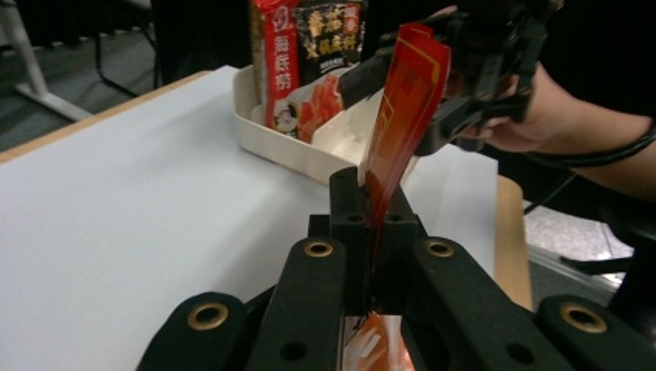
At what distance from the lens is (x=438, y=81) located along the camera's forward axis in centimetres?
6.2

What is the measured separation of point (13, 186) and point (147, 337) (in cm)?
22.0

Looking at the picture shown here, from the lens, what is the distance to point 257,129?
387mm

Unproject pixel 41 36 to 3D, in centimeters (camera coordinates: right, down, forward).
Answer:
(-162.3, -84.7, 188.6)

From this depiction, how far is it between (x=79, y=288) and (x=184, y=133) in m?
0.231

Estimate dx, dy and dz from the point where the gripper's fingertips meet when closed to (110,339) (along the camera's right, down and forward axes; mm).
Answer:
(-162, 100, 119)

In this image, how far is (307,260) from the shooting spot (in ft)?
0.222

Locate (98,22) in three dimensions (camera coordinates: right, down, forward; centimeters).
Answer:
(-136.5, -97.2, 197.6)

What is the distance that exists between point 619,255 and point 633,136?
4.598ft

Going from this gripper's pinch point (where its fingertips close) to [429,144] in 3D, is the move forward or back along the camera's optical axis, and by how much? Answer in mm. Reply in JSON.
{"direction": "forward", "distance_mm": 77}

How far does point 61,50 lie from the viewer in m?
1.928

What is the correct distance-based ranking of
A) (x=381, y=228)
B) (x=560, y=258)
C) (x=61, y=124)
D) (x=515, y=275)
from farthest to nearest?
1. (x=61, y=124)
2. (x=560, y=258)
3. (x=515, y=275)
4. (x=381, y=228)

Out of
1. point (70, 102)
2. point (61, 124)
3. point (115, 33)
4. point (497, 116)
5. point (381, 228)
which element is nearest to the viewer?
point (381, 228)

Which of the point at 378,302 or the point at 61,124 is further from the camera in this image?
the point at 61,124

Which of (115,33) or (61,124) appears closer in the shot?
(61,124)

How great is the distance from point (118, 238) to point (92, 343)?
9.5 cm

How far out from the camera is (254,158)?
42.1 cm

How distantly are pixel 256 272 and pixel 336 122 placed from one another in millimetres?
215

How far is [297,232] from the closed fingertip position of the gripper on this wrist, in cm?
23.3

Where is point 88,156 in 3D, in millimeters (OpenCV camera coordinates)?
(-265, -32, 370)

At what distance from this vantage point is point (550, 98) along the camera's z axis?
26.3cm

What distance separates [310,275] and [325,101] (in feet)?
1.225

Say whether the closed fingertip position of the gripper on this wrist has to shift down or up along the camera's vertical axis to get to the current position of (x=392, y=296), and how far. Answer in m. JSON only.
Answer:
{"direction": "down", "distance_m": 0.019}

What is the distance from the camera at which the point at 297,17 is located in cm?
34.6

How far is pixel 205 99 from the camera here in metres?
0.512

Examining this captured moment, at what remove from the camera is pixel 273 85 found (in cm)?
37.0

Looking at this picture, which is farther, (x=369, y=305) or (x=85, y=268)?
(x=85, y=268)
